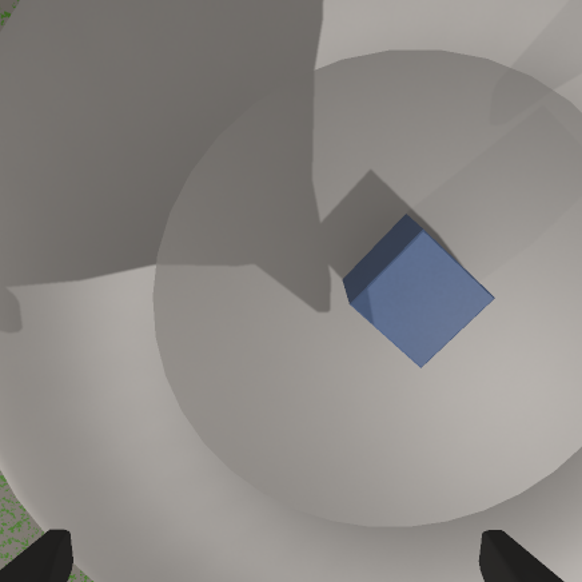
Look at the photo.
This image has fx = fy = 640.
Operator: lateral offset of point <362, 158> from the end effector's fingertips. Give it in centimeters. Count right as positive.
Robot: 1.9
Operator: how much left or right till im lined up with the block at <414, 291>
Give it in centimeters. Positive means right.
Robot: 2.8
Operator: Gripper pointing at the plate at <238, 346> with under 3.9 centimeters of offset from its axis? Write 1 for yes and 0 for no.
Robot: 1
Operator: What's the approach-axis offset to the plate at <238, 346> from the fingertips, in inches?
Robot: 2.3
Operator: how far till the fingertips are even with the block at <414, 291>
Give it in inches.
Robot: 1.5
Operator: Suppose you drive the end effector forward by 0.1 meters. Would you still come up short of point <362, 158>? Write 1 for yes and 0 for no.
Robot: 0
